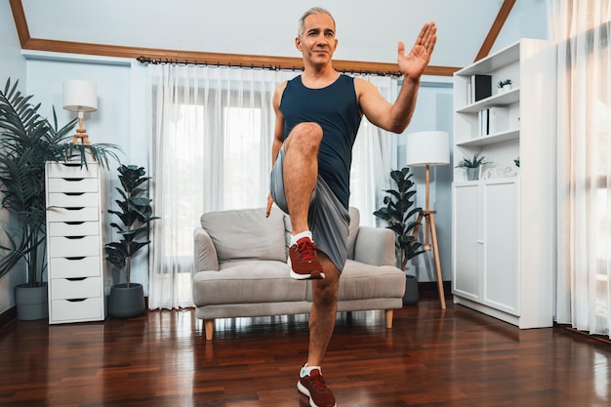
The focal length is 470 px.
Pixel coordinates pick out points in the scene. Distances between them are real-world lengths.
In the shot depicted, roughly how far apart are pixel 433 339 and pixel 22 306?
3.11 meters

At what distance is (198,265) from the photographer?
328 cm

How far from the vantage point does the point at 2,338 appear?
318 cm

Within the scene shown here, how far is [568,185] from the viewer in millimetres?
3412

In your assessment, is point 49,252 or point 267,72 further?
point 267,72

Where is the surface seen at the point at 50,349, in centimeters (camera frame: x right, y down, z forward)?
(-159, 91, 293)

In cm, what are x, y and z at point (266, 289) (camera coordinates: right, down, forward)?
(-26, 58, 318)

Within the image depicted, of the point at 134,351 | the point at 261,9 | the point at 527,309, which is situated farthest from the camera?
the point at 261,9

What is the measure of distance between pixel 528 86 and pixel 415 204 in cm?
180

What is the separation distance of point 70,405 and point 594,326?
3.14 m

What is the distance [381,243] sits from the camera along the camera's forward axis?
3.61 meters

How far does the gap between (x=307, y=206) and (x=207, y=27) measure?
3.10 meters

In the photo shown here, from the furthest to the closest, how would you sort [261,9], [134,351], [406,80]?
[261,9], [134,351], [406,80]

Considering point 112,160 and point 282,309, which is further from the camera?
point 112,160

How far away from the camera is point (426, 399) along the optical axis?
2148 mm

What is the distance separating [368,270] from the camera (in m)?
3.39

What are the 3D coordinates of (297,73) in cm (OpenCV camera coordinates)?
(-8, -124, 450)

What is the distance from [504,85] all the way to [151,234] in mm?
3265

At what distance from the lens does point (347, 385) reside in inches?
91.7

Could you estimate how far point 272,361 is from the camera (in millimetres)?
2693

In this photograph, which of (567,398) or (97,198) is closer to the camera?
(567,398)

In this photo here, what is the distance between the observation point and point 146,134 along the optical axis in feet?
14.0

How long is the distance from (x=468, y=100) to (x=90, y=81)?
135 inches
